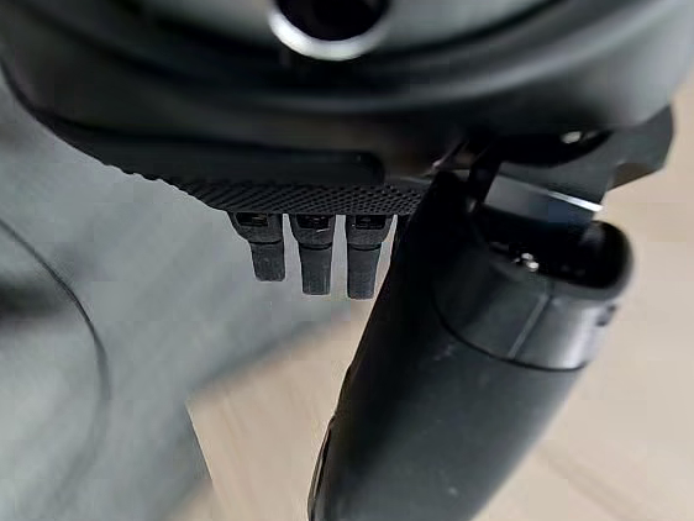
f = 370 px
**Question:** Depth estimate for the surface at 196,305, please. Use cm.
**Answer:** 71.6

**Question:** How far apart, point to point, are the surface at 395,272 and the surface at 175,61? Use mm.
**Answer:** 44

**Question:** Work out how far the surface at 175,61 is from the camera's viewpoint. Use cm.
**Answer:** 4.6

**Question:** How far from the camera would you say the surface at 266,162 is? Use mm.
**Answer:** 62

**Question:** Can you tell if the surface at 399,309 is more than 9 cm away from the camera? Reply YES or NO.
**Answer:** NO

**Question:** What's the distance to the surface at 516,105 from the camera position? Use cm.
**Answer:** 4.9

